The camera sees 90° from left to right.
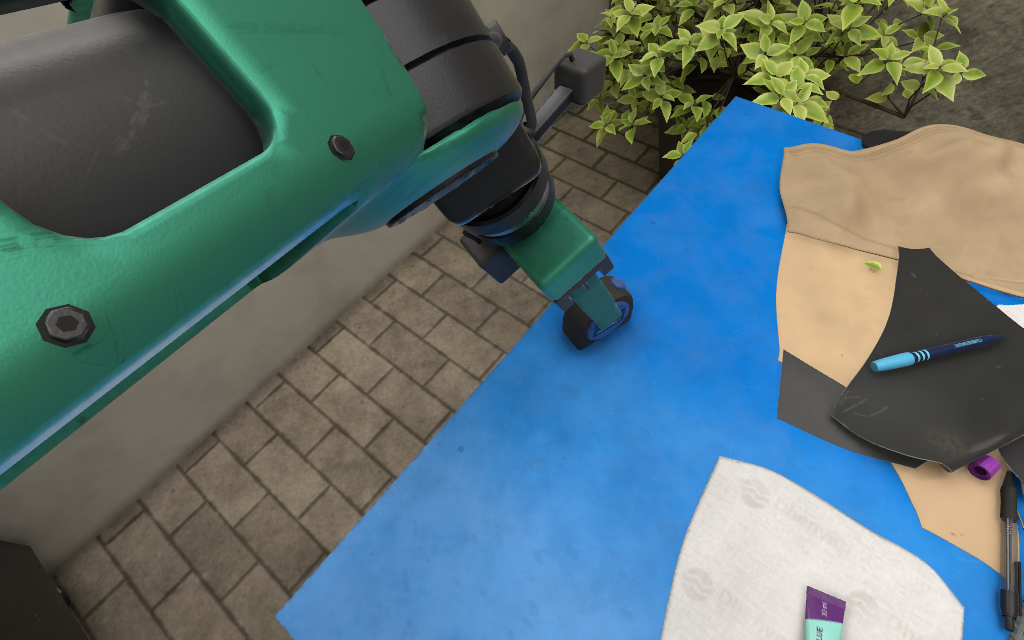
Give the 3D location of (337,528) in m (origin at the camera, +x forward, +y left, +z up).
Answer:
(1.158, 0.396, -0.473)

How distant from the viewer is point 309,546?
3.743ft

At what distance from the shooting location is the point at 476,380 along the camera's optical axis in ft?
4.384

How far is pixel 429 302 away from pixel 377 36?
54.09 inches

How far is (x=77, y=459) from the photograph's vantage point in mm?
1050

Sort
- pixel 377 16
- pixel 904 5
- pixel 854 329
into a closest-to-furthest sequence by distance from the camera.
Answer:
pixel 377 16
pixel 854 329
pixel 904 5

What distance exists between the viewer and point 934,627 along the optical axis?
393 mm

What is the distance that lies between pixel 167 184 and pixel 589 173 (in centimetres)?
173.3

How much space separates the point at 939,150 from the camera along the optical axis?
0.610 metres

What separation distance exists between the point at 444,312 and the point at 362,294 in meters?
0.257

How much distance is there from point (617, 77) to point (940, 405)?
3.145 ft

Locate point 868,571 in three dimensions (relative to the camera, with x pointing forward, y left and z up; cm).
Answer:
(41.6, -29.1, -20.5)

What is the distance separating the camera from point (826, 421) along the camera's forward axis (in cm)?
48.5

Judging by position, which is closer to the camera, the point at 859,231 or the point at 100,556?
the point at 859,231

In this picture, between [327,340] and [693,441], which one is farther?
[327,340]

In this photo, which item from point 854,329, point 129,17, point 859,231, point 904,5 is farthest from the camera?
point 904,5

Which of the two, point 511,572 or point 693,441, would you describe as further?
point 693,441

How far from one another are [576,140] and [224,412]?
55.41 inches

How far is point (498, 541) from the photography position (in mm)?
448

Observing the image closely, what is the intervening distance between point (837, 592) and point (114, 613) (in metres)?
1.371

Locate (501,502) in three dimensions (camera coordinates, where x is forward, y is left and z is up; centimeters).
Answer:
(46.6, 1.0, -16.7)

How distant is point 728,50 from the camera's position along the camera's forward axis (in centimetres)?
112.3

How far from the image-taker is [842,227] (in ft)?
1.952
